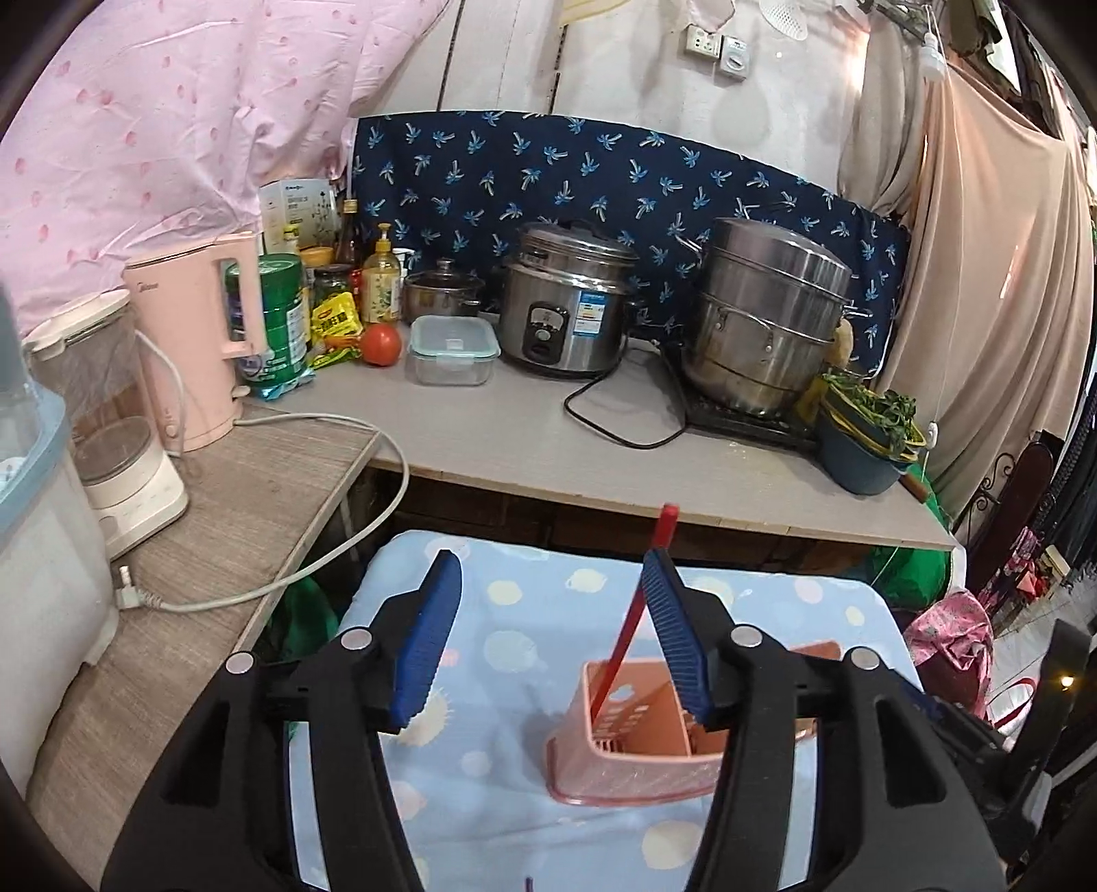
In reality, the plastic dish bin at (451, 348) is 0.15 meters wide.
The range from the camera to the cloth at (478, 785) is 0.24 meters.
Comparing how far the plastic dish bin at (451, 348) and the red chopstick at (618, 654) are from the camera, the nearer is the red chopstick.
